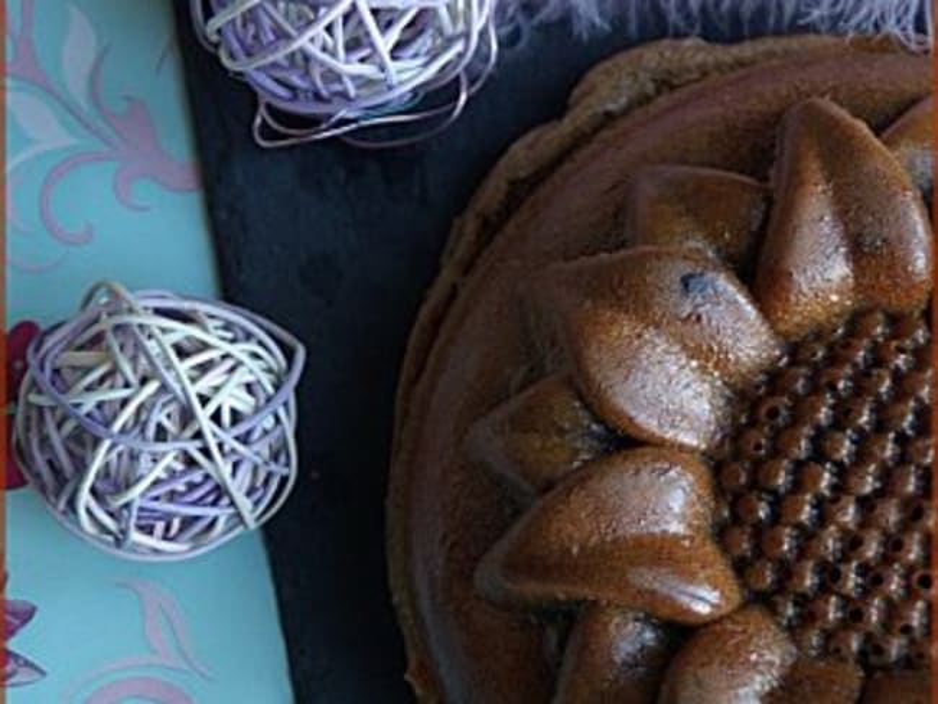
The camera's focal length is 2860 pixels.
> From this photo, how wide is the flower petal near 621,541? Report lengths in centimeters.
That'd be about 3.7 centimeters.
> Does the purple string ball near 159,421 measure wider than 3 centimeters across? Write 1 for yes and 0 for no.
1
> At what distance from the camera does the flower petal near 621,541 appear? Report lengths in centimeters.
The depth is 69.4 centimeters.
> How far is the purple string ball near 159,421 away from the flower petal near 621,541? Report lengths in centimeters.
Close to 12.3 centimeters.
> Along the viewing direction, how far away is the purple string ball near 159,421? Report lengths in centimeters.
The purple string ball near 159,421 sits about 72.7 centimeters away.
